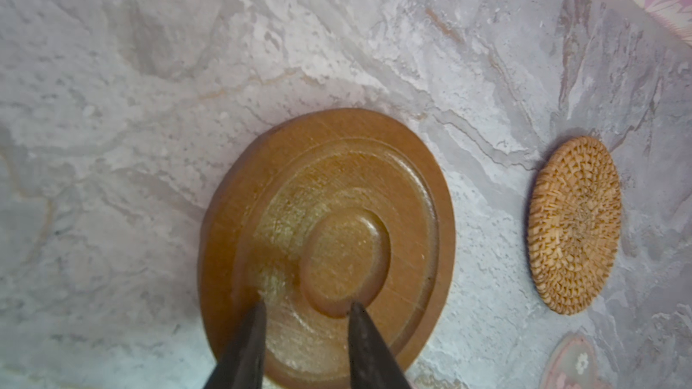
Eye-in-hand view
In the left-right direction, the brown disc near (328, 222) is displaced from the claw by 0.9 centimeters right.
The approach-axis offset between the TCP and the brown disc near (328, 222) is 2.4 centimeters.
In the gripper's camera frame, the direction toward the brown disc near (328, 222) is up.
